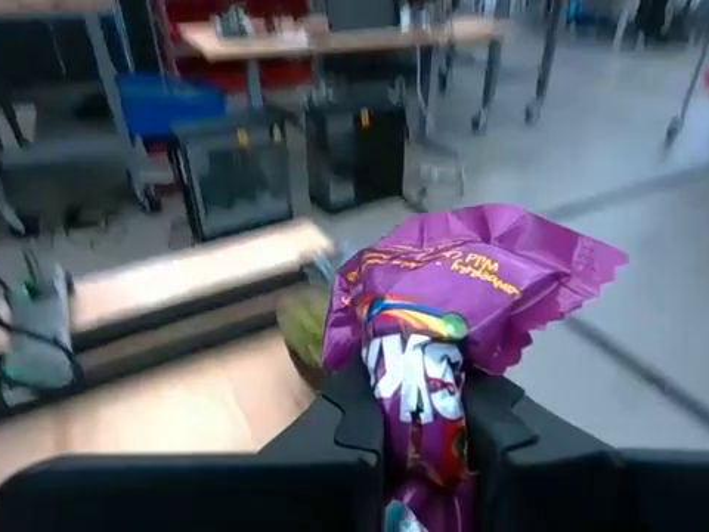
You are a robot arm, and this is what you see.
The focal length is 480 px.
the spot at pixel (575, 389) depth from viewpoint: 1.55 m.
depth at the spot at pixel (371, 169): 2.60 m.
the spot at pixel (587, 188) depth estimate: 2.85 m.
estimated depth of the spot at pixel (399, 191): 2.76 m.
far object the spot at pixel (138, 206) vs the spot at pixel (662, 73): The spot at pixel (662, 73).
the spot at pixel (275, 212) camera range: 2.45 m.
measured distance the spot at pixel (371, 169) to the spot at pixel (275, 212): 0.57 m.
